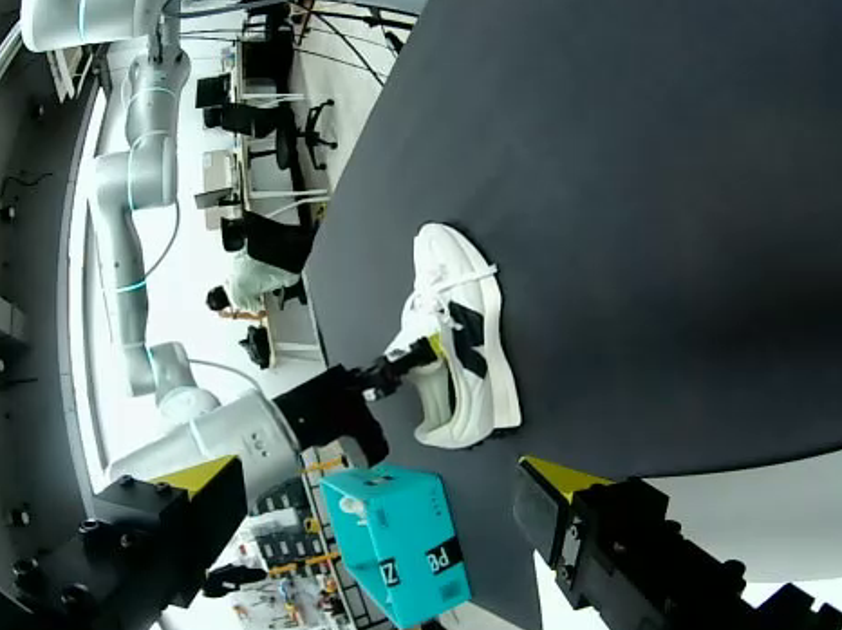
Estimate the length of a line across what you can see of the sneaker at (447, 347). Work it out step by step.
Physical size: about 28.2 cm
Endpoints: (427, 224), (464, 447)
Size in pixels = sqrt((464 - 427)^2 + (447 - 224)^2) = 226 px
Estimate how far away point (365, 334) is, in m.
0.892
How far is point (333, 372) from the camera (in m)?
0.378
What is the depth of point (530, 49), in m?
0.309
